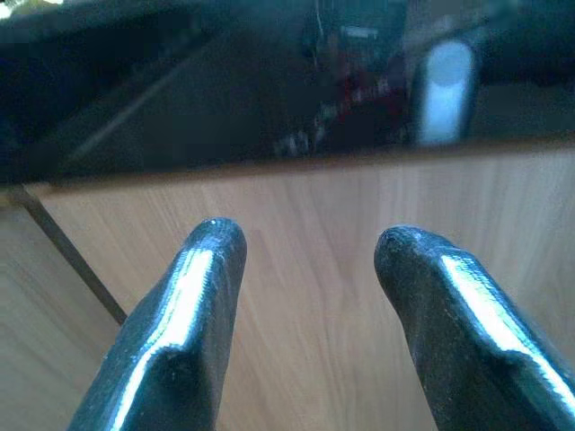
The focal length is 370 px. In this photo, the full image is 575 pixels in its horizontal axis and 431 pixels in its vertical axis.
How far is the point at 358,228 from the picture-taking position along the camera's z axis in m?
0.28

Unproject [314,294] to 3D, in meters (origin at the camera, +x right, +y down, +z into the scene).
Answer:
(0.021, 0.077, 0.342)

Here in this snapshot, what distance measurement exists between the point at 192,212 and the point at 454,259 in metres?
0.25

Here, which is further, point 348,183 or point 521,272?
point 521,272

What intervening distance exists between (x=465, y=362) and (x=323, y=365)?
1.298ft

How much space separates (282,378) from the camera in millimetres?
461

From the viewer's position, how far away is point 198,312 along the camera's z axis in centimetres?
6.1

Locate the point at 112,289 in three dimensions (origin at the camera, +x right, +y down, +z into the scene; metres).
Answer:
(-0.198, 0.083, 0.394)

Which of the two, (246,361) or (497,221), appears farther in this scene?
(246,361)

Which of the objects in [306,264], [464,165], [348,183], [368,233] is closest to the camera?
[464,165]

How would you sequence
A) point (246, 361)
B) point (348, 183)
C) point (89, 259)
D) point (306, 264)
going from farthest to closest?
point (246, 361) > point (89, 259) > point (306, 264) > point (348, 183)

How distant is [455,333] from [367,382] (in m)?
0.42

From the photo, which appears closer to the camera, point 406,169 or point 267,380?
point 406,169

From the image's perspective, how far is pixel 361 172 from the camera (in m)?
0.24

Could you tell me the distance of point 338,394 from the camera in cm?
46.7

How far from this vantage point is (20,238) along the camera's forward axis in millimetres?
324

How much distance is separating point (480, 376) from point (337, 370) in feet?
1.32

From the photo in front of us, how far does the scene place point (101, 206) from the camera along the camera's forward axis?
0.31m

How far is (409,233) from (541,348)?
0.123 ft

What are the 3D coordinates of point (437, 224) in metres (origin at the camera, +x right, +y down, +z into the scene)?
(0.108, 0.007, 0.265)

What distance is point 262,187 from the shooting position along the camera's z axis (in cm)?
26.6

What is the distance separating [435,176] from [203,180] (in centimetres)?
16.5

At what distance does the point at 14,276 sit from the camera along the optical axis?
1.064 feet
